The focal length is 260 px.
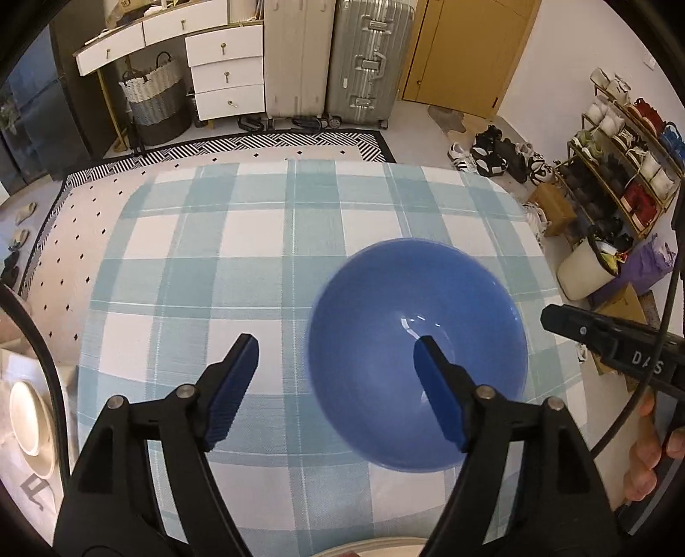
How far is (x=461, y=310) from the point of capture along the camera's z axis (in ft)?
0.903

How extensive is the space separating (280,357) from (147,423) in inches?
9.18

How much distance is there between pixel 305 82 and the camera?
3.986 feet

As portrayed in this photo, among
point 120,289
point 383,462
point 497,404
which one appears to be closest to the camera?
point 497,404

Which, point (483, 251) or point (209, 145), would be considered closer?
point (483, 251)

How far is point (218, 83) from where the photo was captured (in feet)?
3.661

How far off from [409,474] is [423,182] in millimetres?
483

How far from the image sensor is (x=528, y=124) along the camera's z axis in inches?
64.15

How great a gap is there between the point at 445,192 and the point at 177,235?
1.593 feet

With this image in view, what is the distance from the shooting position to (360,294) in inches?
10.32

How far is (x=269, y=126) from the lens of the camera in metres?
1.429

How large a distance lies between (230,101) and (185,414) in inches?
66.04

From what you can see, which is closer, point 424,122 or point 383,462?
point 383,462

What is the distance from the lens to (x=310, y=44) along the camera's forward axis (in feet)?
3.263

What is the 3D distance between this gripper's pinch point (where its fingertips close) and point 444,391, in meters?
0.062

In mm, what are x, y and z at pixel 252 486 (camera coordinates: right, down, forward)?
(-90, 235, 201)

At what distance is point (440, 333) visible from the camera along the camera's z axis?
287 mm

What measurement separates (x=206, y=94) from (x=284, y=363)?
5.247 feet

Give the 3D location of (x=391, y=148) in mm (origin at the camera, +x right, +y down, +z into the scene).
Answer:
(338, -727, 1452)

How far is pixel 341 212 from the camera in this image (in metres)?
0.410

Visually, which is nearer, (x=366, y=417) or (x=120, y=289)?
(x=366, y=417)

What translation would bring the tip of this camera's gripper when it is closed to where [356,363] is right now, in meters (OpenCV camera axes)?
(0.021, 0.063, 0.126)

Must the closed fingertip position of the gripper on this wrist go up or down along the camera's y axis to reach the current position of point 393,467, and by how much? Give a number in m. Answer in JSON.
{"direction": "down", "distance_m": 0.114}

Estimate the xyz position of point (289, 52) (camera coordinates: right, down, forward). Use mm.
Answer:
(-247, -1146, 1025)

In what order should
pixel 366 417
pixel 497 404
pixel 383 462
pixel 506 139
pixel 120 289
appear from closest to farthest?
1. pixel 497 404
2. pixel 383 462
3. pixel 366 417
4. pixel 120 289
5. pixel 506 139

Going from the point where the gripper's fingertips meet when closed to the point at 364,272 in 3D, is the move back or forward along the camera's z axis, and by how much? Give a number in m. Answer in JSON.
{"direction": "forward", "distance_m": 0.126}

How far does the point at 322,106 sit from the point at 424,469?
5.522ft
